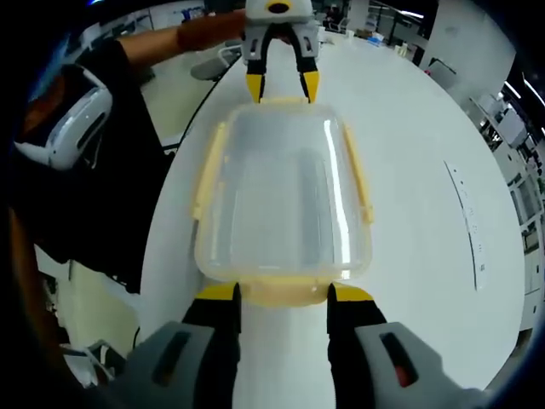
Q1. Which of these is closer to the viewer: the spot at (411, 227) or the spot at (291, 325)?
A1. The spot at (291, 325).

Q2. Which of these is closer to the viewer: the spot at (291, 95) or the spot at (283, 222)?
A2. The spot at (283, 222).

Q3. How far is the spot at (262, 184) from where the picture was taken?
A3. Roughly 0.238 meters.

